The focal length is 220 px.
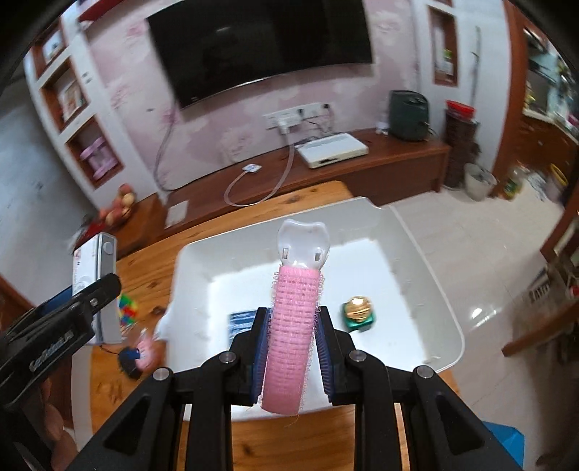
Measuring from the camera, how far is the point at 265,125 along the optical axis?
1.087 meters

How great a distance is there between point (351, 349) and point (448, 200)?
61.93 inches

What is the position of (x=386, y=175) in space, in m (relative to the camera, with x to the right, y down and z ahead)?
(0.504, -0.432, 1.073)

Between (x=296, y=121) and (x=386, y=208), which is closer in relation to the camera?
(x=386, y=208)

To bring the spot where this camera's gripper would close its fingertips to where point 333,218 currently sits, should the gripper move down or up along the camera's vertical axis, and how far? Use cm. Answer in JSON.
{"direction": "up", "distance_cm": 9.0}

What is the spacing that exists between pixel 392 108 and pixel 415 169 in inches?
15.22

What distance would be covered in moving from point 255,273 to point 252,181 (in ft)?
2.652

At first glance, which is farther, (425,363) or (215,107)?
(215,107)

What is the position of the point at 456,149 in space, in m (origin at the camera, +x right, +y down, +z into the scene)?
(1.029, -0.670, 1.012)

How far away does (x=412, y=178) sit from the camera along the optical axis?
1.133 meters

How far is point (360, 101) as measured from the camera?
1.071 m

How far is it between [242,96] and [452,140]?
1261 mm

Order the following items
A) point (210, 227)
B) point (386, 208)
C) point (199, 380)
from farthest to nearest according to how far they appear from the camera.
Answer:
point (210, 227) → point (386, 208) → point (199, 380)

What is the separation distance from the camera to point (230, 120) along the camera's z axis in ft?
3.311

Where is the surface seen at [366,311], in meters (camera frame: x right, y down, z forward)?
(0.085, 0.064, 0.245)

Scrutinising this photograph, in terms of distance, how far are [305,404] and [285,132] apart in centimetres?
119.4

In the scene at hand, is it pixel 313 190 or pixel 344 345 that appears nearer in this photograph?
pixel 344 345

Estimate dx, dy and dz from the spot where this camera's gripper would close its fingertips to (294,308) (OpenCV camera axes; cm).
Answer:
(-0.1, -1.0, -2.0)

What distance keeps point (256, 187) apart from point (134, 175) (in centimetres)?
71.7

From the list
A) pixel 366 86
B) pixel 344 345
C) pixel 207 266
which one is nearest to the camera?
pixel 344 345

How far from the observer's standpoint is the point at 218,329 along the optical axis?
12.28 inches

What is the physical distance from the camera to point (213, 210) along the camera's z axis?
0.980 meters

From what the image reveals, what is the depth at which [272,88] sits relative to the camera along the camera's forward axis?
0.926 m

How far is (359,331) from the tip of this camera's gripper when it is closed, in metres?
0.175

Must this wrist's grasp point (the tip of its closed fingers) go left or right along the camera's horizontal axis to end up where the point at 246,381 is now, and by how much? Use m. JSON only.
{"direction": "left", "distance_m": 0.017}

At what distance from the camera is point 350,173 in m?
1.005

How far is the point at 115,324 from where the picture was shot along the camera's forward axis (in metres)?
0.125
